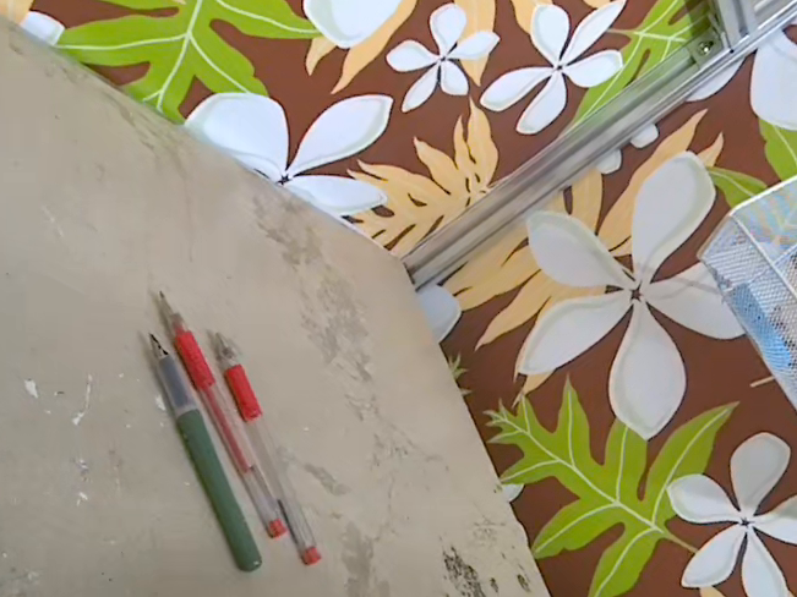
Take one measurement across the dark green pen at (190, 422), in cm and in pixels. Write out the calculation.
Real size ≈ 12.3 cm
Edges: (155, 335), (251, 570)
Size in pixels = sqrt((251 - 155)^2 + (570 - 335)^2) = 254 px
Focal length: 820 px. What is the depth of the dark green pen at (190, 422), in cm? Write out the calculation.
Distance = focal length * real size / size in pixels = 820 * 12.3 / 254 = 39.7 cm
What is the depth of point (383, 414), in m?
0.622
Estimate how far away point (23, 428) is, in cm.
32.6
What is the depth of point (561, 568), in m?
0.814
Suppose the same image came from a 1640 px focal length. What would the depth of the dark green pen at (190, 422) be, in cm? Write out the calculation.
Distance = focal length * real size / size in pixels = 1640 * 12.3 / 254 = 79.4 cm
